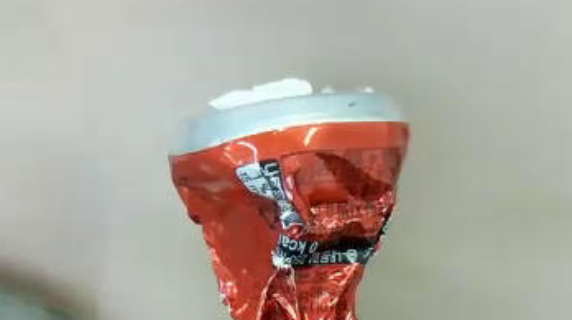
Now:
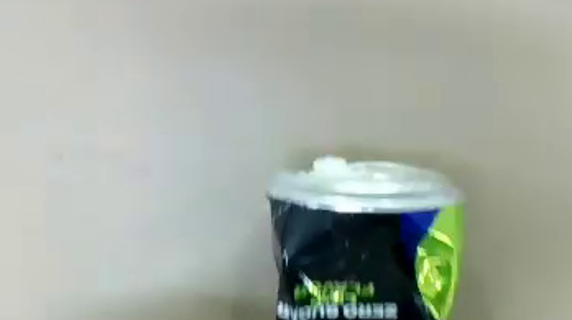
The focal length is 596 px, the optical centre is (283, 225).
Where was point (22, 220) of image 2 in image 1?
[513, 127]
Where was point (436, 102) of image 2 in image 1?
out of view
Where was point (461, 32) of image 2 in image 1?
out of view
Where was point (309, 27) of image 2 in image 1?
out of view
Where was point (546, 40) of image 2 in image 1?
out of view
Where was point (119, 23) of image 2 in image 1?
out of view
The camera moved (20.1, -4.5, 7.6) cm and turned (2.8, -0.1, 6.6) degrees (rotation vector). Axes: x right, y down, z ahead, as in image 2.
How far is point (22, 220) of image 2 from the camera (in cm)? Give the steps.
Same point in image 1: (513, 127)
Lens distortion: too large to triangulate
Depth by eye ≈ 20.0 cm
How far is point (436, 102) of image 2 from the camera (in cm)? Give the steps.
Same point in image 1: out of view, so can't triangulate
Depth by eye ≈ 19.3 cm
